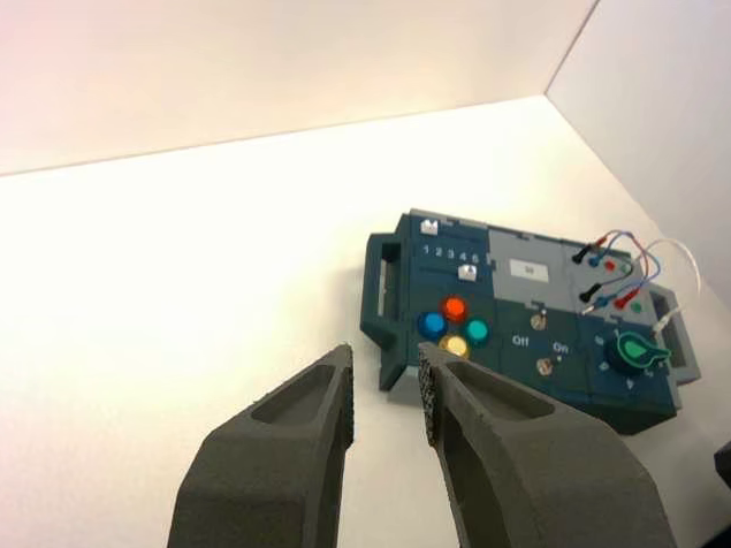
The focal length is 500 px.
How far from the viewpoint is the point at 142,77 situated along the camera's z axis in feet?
1.898

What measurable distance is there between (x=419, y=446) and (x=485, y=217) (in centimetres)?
36.4

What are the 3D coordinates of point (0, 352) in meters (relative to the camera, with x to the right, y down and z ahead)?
(-0.369, 0.080, 0.491)

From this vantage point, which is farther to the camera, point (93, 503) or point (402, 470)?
point (402, 470)

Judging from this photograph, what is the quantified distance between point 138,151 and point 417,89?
43.1cm

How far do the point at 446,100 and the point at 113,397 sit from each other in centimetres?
67.9

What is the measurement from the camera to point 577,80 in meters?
0.894

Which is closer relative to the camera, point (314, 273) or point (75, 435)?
point (75, 435)

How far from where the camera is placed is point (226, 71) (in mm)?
622

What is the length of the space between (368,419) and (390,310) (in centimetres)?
12.1

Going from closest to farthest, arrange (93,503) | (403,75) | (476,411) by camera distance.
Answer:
(476,411) → (93,503) → (403,75)

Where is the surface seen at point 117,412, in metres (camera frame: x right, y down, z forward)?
(-0.246, 0.138, 0.486)

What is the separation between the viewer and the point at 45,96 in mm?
545

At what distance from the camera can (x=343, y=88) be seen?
73.1 cm

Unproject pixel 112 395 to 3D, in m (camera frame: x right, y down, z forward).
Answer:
(-0.255, 0.123, 0.493)

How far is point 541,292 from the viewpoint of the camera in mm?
579

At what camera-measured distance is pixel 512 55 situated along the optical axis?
32.86 inches

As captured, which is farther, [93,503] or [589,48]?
[589,48]

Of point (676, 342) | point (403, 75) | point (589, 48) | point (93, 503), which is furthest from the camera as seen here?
point (589, 48)

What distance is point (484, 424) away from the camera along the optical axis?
0.087 metres

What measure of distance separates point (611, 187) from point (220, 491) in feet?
2.995

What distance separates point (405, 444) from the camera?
1.746 feet

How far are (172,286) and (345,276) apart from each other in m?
0.209
